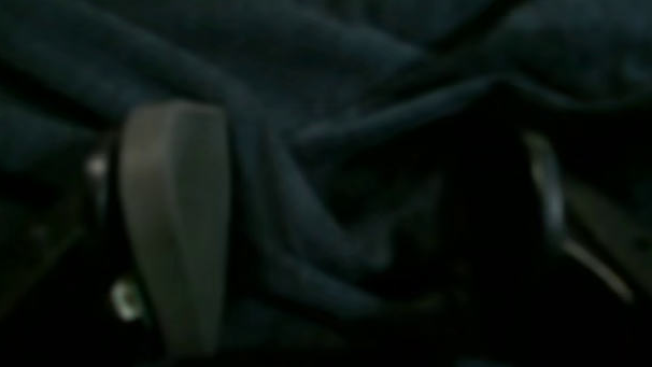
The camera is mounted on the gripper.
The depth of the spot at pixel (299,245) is 10.4 cm.
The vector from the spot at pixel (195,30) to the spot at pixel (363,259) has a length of 5.5 cm.
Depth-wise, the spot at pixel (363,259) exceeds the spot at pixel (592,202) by 2.3 cm.
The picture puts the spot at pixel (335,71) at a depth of 11.3 cm.
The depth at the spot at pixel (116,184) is 7.9 cm.
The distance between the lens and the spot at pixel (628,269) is 6.8 cm.
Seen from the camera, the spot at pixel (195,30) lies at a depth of 11.6 cm.
